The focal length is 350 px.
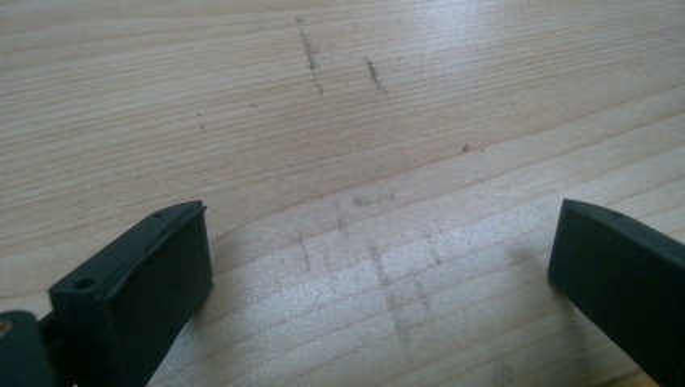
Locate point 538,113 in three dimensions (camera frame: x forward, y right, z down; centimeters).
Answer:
(12.3, 6.9, -2.8)

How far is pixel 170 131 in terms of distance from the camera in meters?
0.120

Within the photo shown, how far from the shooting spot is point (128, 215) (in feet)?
0.350

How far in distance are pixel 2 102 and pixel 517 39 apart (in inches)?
7.67

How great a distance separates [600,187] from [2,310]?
17.7 centimetres

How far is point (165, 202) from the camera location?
0.356 ft

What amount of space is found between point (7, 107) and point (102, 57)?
36 mm

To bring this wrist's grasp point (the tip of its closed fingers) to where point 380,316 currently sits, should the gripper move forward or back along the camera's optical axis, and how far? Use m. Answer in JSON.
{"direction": "back", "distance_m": 0.020}

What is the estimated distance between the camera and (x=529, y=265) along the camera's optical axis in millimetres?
99

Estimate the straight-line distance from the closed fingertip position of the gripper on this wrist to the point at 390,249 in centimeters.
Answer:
1.5

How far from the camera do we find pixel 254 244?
102 millimetres

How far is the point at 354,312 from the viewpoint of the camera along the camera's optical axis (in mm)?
94

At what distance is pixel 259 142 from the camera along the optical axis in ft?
0.387

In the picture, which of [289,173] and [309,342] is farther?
[289,173]

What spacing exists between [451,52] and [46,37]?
0.531ft

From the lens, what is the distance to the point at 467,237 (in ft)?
0.338

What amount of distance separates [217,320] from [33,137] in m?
0.094

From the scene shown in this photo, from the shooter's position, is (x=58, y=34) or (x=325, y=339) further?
(x=58, y=34)

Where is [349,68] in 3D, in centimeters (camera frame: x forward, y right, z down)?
(13.2, 0.2, -4.7)

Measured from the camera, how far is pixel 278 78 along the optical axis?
0.428ft

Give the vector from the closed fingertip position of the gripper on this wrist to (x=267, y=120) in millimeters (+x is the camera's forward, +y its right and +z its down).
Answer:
(8, -36, -33)

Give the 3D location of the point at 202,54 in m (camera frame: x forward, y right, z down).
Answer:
(0.136, -0.055, -0.054)

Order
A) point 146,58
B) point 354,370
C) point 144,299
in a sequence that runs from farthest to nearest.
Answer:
1. point 146,58
2. point 354,370
3. point 144,299

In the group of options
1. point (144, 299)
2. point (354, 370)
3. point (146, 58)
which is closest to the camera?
point (144, 299)

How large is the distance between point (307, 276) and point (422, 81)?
0.268 feet

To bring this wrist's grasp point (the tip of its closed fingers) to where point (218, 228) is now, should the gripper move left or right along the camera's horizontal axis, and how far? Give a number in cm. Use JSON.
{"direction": "left", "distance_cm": 4.7}

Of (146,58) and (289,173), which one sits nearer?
(289,173)
